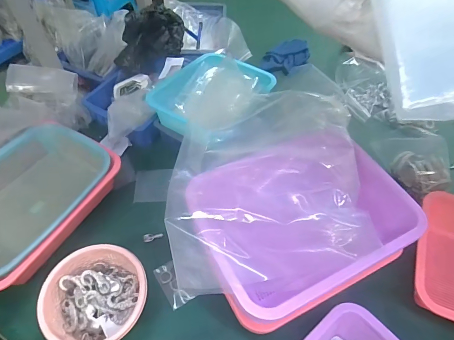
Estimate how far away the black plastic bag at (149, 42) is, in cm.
83.5
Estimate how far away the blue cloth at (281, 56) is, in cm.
92.8
